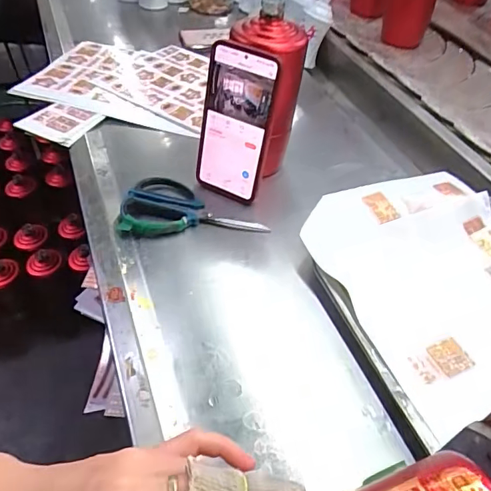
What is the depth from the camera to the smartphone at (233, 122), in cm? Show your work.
Edges: (249, 47), (224, 195)
True size across the line of sight ≈ 16.7 cm
Size in the image = sqrt((249 - 224)^2 + (195 - 47)^2) = 150 px
Focal length ≈ 450 px
Depth = focal length * true size / size in the image = 450 * 16.7 / 150 = 50.1 cm
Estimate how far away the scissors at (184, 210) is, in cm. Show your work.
Edges: (117, 231), (265, 225)
True size across the line of sight ≈ 17.1 cm
Size in the image = sqrt((265 - 117)^2 + (231 - 225)^2) = 148 px
Depth = focal length * true size / size in the image = 450 * 17.1 / 148 = 52.0 cm
